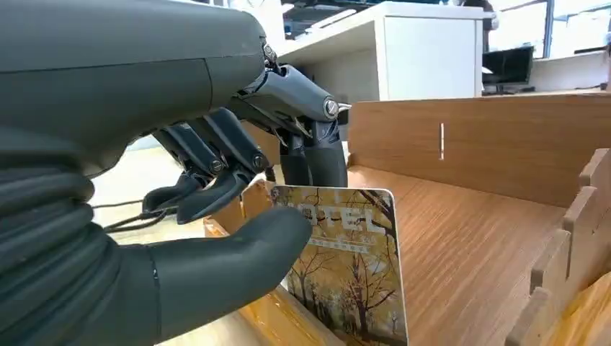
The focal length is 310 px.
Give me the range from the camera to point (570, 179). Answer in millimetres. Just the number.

159

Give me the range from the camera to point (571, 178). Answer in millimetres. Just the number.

158

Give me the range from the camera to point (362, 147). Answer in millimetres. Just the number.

286

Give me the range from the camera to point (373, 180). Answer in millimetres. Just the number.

263

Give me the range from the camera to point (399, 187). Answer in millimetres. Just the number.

244

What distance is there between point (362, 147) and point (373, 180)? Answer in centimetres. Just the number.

4

